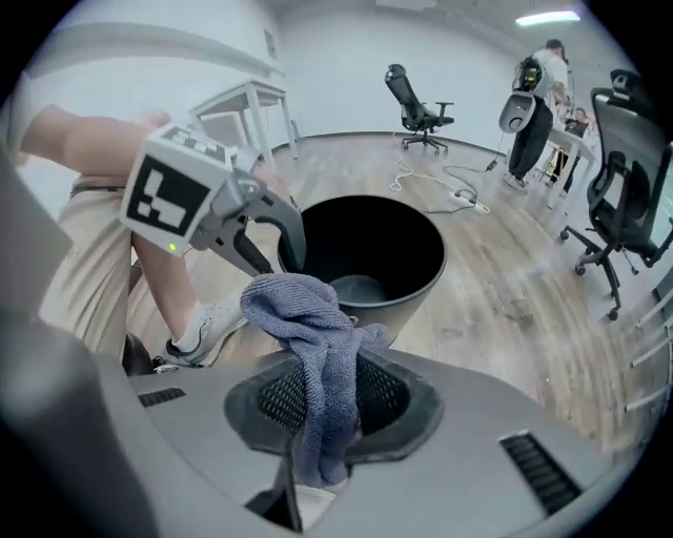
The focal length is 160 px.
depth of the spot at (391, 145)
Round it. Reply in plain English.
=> The estimated depth of the spot at (391, 145) from the camera is 185 centimetres.
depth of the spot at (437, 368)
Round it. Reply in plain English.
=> The estimated depth of the spot at (437, 368) from the camera is 6 centimetres.
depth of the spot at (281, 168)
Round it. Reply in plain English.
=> The estimated depth of the spot at (281, 168) from the camera is 142 centimetres.
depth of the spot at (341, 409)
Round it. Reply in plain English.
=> The estimated depth of the spot at (341, 409) from the camera is 8 centimetres.
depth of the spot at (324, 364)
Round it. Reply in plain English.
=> The estimated depth of the spot at (324, 364) from the camera is 9 centimetres.
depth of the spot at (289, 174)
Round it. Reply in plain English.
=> The estimated depth of the spot at (289, 174) from the camera is 123 centimetres.
